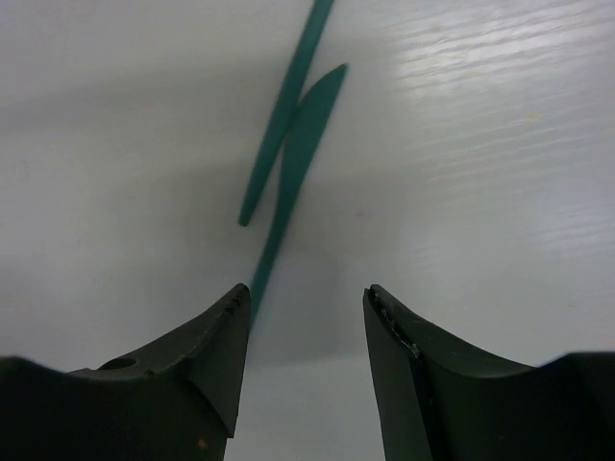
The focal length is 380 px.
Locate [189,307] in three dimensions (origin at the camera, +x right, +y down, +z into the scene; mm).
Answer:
(-65, 39, 199)

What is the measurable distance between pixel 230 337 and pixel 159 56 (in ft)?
0.401

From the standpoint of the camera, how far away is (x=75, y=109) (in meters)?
0.169

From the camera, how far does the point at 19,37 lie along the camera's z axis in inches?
6.33

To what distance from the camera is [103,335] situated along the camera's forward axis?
21.3cm

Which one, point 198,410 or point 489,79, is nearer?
point 198,410

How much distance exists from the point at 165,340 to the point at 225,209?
3.74 inches

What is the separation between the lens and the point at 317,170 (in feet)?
0.544

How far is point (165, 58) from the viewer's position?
0.157m

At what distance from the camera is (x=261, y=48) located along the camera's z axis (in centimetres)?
15.1

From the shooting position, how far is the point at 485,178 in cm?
15.9

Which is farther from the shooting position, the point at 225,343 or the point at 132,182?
the point at 132,182

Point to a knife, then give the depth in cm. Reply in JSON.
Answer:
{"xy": [306, 126], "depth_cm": 15.9}

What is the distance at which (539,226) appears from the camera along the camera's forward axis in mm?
163

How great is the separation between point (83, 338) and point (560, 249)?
25.3 cm

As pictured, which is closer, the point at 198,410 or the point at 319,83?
the point at 198,410

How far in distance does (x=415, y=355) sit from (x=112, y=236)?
0.547ft

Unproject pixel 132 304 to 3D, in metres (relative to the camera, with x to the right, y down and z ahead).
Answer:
(-0.097, 0.039, 0.203)
